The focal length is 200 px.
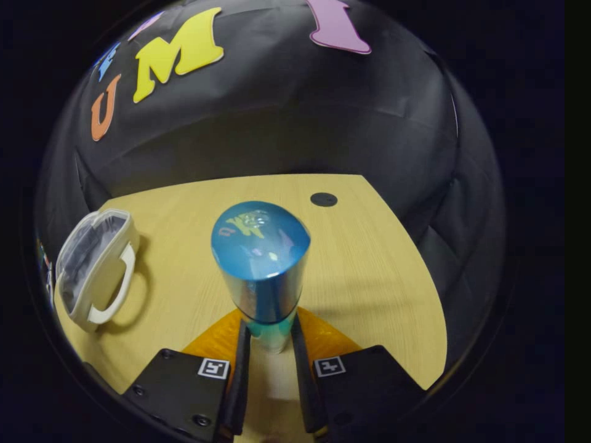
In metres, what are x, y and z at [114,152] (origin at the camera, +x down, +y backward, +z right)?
(-0.312, -0.459, -0.622)

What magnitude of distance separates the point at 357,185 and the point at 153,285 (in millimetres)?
489

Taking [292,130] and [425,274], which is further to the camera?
[292,130]

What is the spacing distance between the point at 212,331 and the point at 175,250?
0.856 feet

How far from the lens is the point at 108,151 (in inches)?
17.59

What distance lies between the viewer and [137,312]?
7.57 inches

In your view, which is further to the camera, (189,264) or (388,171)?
(388,171)

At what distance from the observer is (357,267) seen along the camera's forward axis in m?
0.272

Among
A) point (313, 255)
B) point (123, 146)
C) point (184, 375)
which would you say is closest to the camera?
point (184, 375)

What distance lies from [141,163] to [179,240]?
45.0cm

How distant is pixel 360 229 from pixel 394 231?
6.8 centimetres

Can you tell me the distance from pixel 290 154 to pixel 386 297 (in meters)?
0.463

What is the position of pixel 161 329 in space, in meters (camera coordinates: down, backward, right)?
(0.153, -0.178, -0.166)

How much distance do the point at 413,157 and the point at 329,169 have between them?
285 millimetres

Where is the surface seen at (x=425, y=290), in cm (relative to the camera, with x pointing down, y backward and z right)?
(10.3, -23.0, 19.1)

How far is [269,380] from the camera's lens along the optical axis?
138 millimetres

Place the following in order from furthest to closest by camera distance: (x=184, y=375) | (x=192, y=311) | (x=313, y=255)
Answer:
(x=313, y=255) → (x=192, y=311) → (x=184, y=375)

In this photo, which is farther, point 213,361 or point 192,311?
point 192,311

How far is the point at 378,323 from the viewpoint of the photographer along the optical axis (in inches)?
7.78

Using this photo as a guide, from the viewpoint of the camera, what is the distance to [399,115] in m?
0.448

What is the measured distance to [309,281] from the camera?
0.832 feet

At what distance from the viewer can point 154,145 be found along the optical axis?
18.97 inches

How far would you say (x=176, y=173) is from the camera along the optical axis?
0.555m
